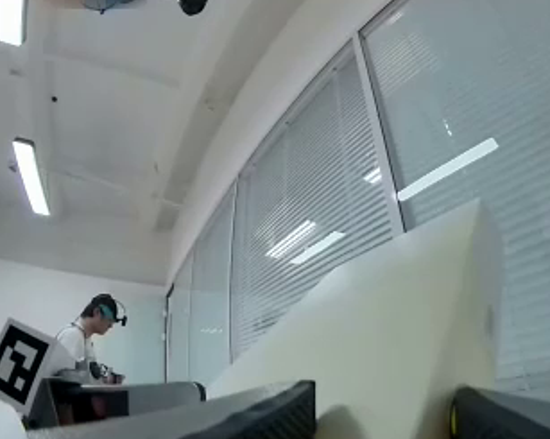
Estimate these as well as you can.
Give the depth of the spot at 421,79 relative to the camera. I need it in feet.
2.2 ft.
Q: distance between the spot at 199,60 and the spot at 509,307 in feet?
9.4 ft.
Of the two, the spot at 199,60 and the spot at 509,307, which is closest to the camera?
The spot at 509,307.
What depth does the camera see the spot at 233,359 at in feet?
4.3 ft.
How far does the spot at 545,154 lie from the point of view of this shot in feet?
1.1 ft.
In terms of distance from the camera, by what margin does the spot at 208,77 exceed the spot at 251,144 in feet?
2.4 ft.
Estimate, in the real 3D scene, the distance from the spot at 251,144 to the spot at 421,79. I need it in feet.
4.3 ft.
